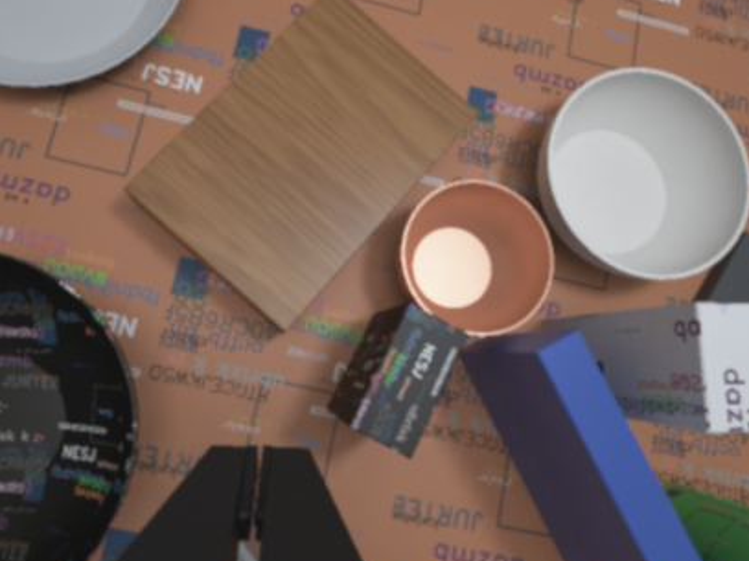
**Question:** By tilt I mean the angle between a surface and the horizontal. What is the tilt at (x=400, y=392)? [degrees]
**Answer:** 0

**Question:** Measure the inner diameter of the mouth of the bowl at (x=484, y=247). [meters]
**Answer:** 0.085

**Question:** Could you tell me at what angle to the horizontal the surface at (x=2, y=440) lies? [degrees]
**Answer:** 0

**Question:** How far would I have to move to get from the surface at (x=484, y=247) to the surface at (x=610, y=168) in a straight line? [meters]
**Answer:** 0.107

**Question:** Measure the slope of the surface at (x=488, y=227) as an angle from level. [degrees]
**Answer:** 52

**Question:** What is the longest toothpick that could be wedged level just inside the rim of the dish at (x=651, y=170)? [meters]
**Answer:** 0.125

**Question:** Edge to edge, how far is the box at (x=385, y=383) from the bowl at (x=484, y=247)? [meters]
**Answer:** 0.005

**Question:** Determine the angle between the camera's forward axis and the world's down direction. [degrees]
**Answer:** 14

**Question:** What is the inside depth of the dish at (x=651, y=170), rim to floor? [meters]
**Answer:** 0.043

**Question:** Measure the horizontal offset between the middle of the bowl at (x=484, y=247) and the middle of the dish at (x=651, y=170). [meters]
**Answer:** 0.122

